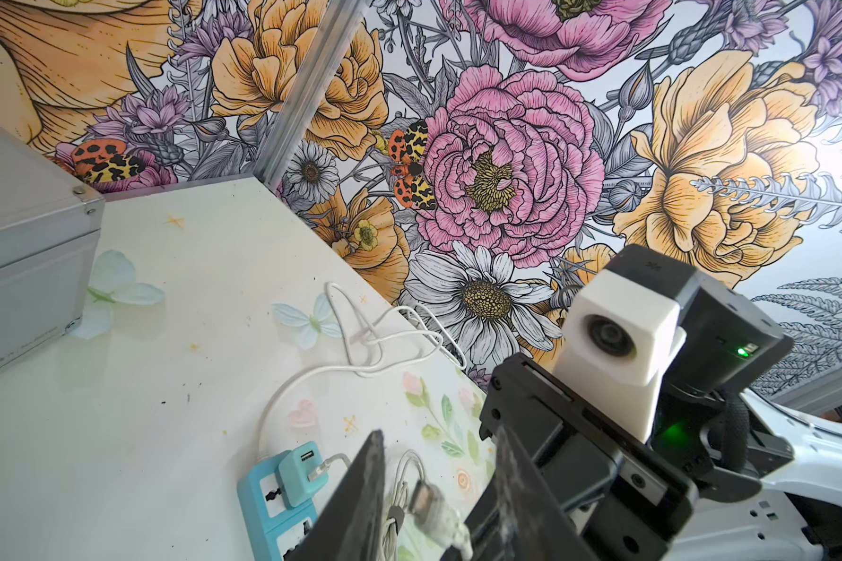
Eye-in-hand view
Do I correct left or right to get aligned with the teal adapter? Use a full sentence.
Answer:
To line up with the teal adapter, the gripper must shift left.
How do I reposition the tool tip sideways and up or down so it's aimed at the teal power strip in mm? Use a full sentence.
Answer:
The sideways and vertical offset from the gripper's axis to the teal power strip is 159 millimetres left and 243 millimetres down.
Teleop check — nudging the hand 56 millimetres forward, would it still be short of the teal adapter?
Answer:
yes
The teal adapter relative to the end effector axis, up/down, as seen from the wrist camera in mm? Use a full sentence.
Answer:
Looking through the wrist camera, the vertical separation between the gripper's forward line and the teal adapter is 203 millimetres down.
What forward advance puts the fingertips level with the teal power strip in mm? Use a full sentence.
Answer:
Depth-wise, along the approach, the teal power strip lies in front of the fingers by 109 millimetres.
